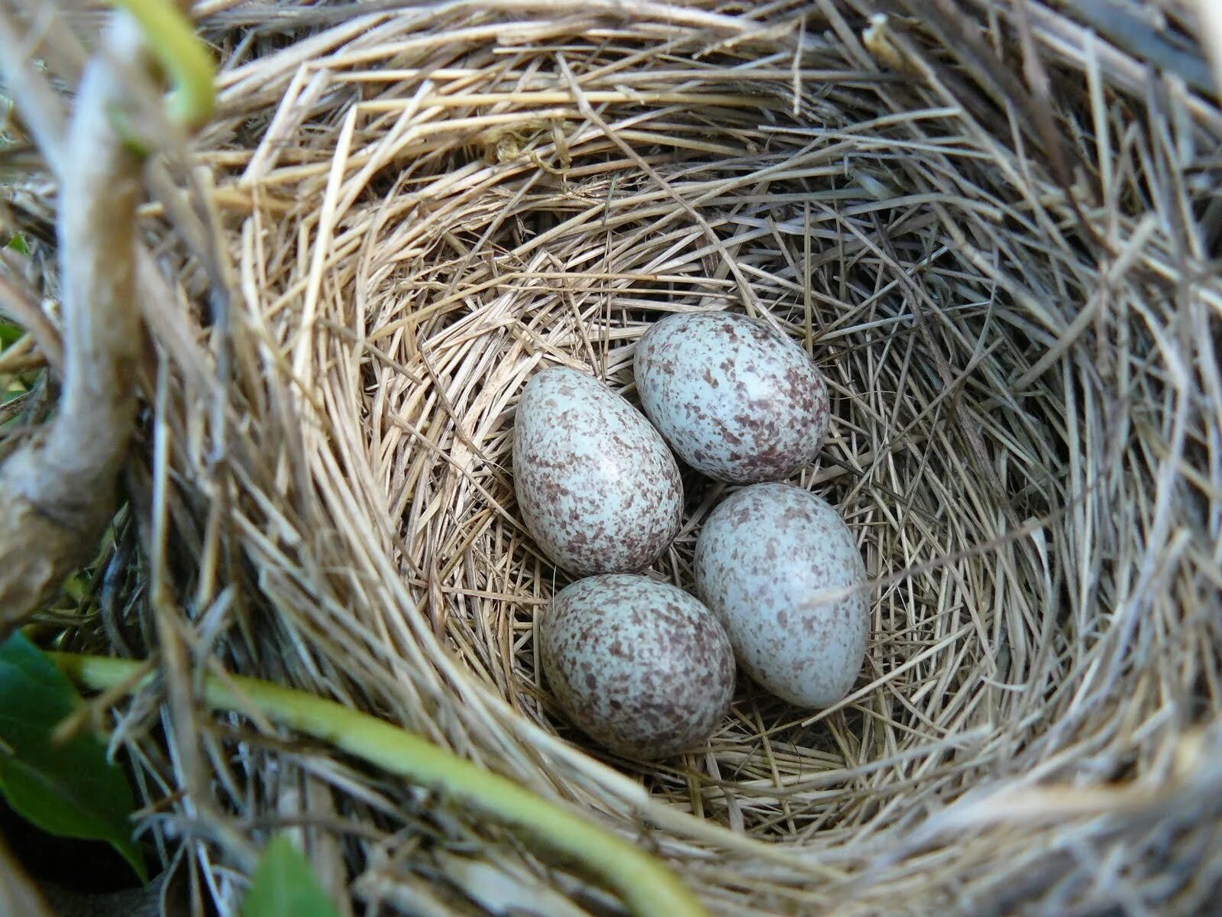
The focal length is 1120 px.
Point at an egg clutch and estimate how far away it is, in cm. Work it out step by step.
Position in the image: (741, 547)
Edges: (678, 315), (696, 745)
Size in pixels = √((696 - 678)² + (745 - 315)²) = 430 px
Physical size ≈ 4.0 cm
Depth = focal length · physical size / size in pixels = 1120 · 4.0 / 430 = 10.4 cm
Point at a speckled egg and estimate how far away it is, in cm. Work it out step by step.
Position in the image: (783, 590)
Edges: (745, 489), (830, 702)
Size in pixels = √((830 - 745)² + (702 - 489)²) = 229 px
Physical size ≈ 2.1 cm
Depth = focal length · physical size / size in pixels = 1120 · 2.1 / 229 = 10.3 cm
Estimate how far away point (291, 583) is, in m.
0.078
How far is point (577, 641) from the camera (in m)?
0.100
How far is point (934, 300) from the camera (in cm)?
10.7
